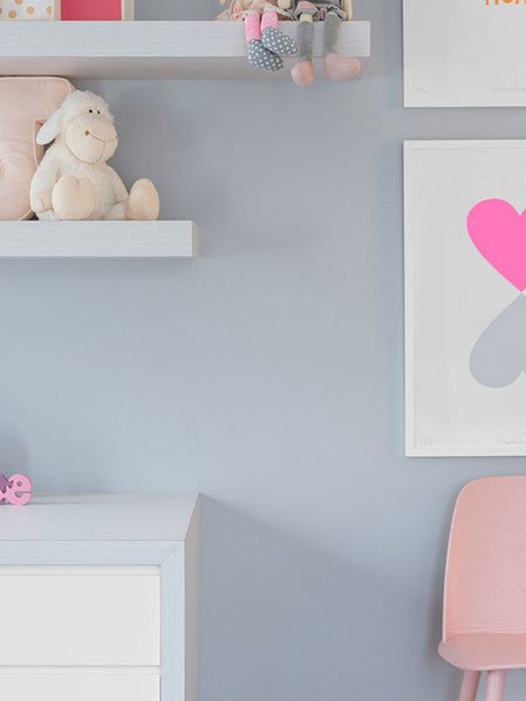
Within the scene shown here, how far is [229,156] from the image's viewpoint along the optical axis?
252cm

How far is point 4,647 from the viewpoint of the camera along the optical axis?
209 centimetres

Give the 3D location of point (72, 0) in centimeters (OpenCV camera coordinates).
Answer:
(-43, -79, 238)

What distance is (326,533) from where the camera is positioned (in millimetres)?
2591

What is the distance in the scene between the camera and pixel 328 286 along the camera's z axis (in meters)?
2.55

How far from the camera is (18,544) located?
2.07 m

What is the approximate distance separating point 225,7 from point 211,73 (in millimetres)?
157

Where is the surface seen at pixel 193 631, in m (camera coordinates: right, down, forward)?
(-0.15, 0.62, 2.42)

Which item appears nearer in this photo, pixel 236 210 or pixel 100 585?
pixel 100 585

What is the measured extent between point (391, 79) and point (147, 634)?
4.45 ft

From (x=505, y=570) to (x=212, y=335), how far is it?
0.86 metres

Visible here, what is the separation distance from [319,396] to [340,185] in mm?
502

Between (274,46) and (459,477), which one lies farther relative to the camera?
(459,477)

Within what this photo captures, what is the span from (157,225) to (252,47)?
1.39 ft

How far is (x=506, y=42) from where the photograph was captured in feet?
8.08

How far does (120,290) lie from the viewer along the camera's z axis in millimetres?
2545

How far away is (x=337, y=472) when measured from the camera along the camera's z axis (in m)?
2.58

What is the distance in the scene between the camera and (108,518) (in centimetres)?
226

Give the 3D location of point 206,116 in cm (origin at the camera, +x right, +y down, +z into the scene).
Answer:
(-13, -55, 251)

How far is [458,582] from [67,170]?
1.28 metres

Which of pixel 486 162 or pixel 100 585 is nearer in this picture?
pixel 100 585
